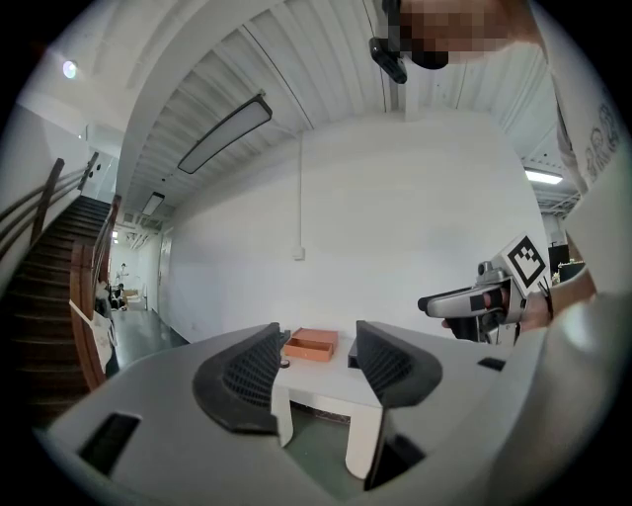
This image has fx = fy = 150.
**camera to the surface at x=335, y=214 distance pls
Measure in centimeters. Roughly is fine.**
104

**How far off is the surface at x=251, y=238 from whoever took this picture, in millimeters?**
1327

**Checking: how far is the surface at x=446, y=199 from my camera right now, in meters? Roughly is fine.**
0.75

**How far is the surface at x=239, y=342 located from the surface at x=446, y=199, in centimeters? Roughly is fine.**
117

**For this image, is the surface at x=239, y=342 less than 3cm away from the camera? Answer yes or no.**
no

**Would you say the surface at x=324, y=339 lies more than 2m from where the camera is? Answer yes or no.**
no

